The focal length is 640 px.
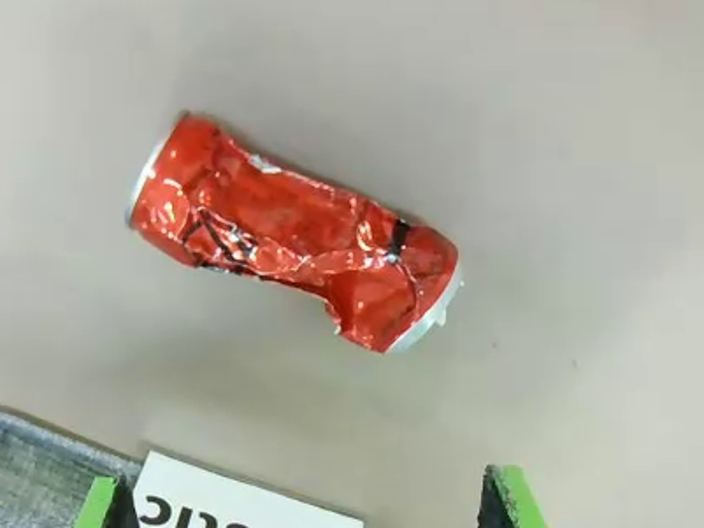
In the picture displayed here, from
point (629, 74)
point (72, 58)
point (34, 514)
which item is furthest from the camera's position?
point (629, 74)

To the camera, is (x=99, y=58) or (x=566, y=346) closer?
(x=99, y=58)

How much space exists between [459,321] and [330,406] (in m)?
0.07

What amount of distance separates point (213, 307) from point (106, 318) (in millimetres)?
49

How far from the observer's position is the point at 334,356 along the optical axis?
0.28 m

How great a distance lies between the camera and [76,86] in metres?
0.25

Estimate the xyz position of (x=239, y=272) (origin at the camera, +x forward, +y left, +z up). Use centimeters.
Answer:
(23.5, 4.2, -0.3)

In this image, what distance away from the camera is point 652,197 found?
0.28 m

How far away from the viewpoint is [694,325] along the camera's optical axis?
0.30 metres

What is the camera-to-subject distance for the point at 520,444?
297 millimetres

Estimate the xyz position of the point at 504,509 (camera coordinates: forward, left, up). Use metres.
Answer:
(0.117, -0.031, -0.048)

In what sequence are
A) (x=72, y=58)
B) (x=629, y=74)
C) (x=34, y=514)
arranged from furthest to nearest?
(x=629, y=74) > (x=72, y=58) > (x=34, y=514)

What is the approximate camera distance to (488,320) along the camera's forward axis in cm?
28.6

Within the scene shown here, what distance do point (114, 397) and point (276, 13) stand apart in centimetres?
18.7

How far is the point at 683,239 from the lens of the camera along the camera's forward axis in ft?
0.95

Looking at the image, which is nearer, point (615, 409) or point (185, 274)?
point (185, 274)

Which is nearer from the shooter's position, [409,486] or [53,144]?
[53,144]

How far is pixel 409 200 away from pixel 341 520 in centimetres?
15.2

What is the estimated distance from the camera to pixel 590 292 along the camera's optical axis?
289mm

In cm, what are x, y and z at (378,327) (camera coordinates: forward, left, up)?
(24.2, -1.0, -2.4)

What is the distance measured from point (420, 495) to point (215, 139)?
0.19 metres

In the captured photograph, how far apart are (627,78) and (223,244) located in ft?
0.66

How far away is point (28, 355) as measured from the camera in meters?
0.27
